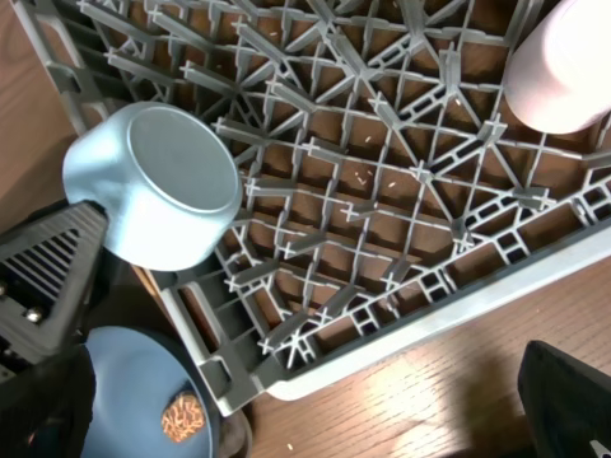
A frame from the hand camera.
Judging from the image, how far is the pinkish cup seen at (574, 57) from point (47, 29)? The pinkish cup seen at (574, 57) and point (47, 29) are 43.9 centimetres apart.
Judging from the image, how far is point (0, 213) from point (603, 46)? Point (0, 213) and point (603, 46) are 62.3 centimetres apart.
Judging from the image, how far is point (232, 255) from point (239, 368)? Point (232, 255) and point (239, 368) are 10.4 centimetres apart.
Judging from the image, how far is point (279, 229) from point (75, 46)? Point (279, 229) and point (75, 46) are 25.9 centimetres apart.
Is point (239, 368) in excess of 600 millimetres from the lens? no
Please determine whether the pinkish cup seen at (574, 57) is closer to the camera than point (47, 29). yes
